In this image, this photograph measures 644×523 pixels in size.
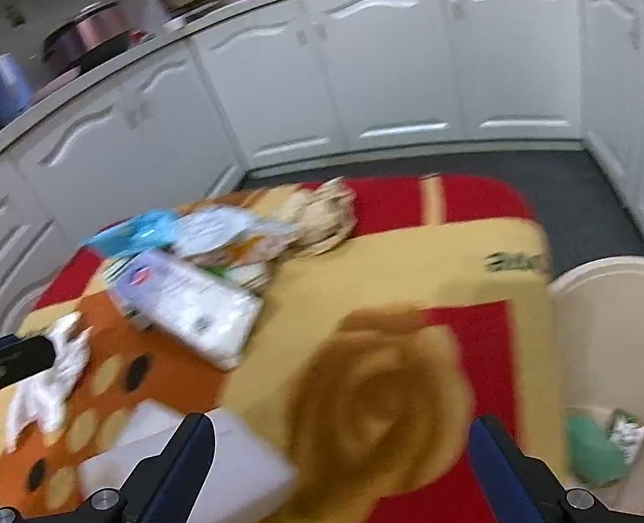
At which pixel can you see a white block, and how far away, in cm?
(239, 477), 15.4 cm

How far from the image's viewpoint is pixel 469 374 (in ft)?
0.65

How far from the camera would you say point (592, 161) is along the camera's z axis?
1161 millimetres

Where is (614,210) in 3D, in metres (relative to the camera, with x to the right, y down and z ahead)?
(0.886, -0.191, 0.952)

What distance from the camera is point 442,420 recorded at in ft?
0.60

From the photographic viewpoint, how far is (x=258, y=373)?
243 mm

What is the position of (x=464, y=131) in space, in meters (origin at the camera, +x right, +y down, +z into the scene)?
(0.519, -0.499, 1.342)

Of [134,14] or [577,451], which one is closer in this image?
[577,451]

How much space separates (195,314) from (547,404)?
23.1 cm

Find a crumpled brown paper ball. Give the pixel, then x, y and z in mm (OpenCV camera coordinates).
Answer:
(327,213), at (4, -37, 296)

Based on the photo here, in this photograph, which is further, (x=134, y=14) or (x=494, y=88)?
(x=134, y=14)

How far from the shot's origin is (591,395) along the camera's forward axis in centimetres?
39.0

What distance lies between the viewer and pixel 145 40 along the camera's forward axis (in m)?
1.26

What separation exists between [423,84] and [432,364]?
1.29m

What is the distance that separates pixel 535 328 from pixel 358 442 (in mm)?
126

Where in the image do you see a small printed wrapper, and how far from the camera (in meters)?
(627, 432), 0.340 meters

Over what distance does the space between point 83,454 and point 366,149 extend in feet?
4.71

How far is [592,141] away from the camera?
43.88 inches

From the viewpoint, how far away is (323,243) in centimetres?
30.9

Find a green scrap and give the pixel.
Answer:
(596,447)

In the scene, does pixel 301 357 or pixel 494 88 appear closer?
pixel 301 357
